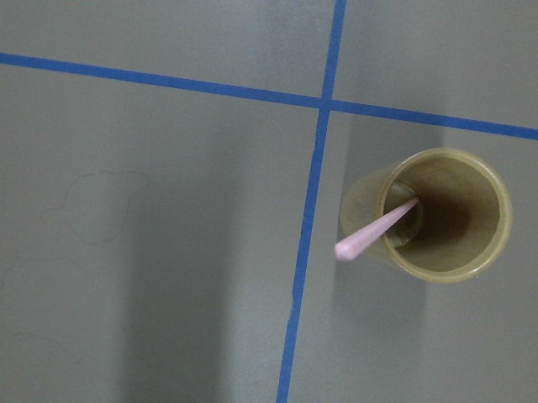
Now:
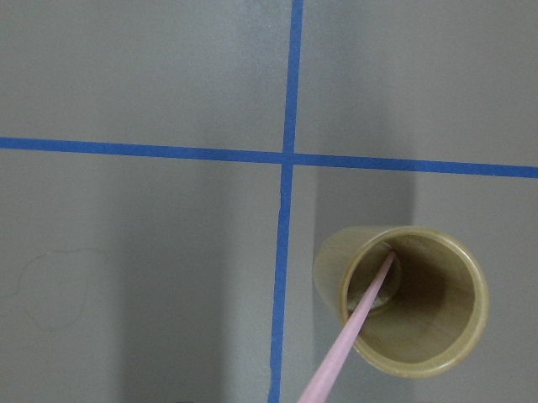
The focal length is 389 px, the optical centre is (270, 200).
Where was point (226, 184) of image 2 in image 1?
[265, 123]
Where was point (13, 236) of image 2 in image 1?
[62, 154]
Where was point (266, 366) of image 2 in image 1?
[289, 294]
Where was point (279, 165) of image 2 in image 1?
[317, 110]
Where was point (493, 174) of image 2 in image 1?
[517, 135]
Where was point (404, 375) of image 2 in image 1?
[431, 279]
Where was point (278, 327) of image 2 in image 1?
[303, 260]
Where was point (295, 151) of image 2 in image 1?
[333, 98]
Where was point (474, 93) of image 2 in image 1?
[506, 58]
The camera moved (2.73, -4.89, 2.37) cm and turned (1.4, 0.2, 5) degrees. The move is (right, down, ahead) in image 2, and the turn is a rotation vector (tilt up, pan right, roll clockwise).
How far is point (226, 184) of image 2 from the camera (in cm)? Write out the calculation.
Same point in image 1: (265, 123)
Lens distortion: small
Without the rotation = (265, 123) rotated by (-1.4, -0.2, -5) degrees = (257, 134)
Disparity in y = 134 - 184 = -50 px
Pixels from centre = 134 - 200 = -66 px
Depth = (focal length × move down - pixels from centre × move ahead) / disparity = (389 × (-4.89) - (-66) × 2.37) / (-50) = (-1902.21 - (-156.42)) / (-50) = -1745.79 / (-50) = 34.9 cm
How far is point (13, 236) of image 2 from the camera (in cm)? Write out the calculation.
Same point in image 1: (62, 154)
Lens distortion: small
Without the rotation = (62, 154) rotated by (-1.4, -0.2, -5) degrees = (58, 182)
Disparity in y = 182 - 236 = -54 px
Pixels from centre = 182 - 200 = -18 px
Depth = (focal length × move down - pixels from centre × move ahead) / disparity = (389 × (-4.89) - (-18) × 2.37) / (-54) = (-1902.21 - (-42.66)) / (-54) = -1859.55 / (-54) = 34.4 cm
